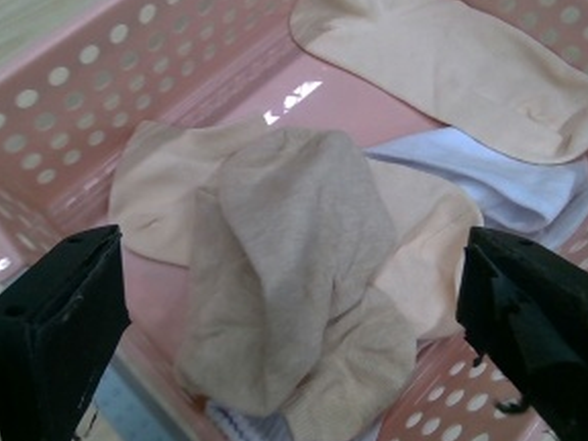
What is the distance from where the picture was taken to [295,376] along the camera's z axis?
0.170 meters

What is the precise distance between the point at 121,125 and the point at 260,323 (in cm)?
12.3

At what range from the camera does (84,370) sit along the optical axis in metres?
0.075

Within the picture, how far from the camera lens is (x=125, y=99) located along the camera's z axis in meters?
0.209

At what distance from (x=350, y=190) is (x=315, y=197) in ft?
0.061

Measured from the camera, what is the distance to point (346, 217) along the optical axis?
208mm

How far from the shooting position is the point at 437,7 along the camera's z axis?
284 millimetres

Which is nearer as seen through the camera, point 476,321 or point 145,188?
point 476,321

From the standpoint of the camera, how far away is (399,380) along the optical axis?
0.616 feet

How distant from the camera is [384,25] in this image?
27.5 cm

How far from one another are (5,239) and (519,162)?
0.247 metres

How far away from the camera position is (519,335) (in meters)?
0.078

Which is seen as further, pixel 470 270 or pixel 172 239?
pixel 172 239

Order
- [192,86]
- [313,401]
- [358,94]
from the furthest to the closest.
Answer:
[358,94]
[192,86]
[313,401]

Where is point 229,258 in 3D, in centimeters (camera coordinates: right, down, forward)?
(-2.9, 1.7, 19.8)

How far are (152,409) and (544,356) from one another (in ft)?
0.336

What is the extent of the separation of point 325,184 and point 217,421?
0.114 meters

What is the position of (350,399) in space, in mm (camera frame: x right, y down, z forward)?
(23, 75, 188)

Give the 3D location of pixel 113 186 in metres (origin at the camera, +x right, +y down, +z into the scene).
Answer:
(-0.090, -0.017, 0.213)

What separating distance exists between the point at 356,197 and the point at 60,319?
16.4 centimetres

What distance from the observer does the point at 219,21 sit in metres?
0.223

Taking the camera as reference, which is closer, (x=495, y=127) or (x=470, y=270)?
(x=470, y=270)

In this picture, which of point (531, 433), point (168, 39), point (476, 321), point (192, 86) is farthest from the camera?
point (192, 86)
